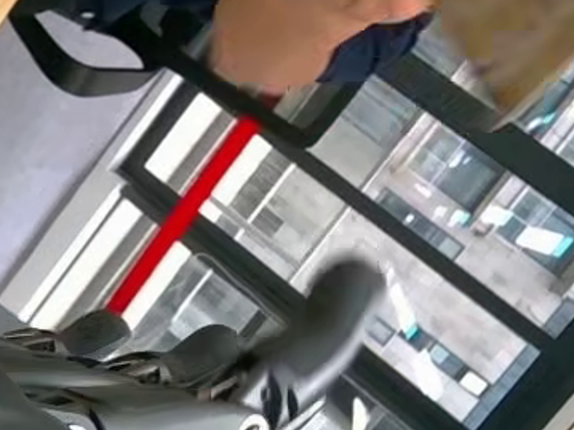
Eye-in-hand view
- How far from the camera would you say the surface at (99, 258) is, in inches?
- It's about 167.8 in away.
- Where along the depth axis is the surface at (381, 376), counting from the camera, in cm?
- That's 385.8 cm.
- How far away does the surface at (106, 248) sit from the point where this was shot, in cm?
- Around 426.3 cm.
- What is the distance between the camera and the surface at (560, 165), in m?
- That's 3.729 m.
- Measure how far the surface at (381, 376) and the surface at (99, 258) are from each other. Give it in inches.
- approx 69.1 in
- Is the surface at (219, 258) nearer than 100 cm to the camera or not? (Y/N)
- N
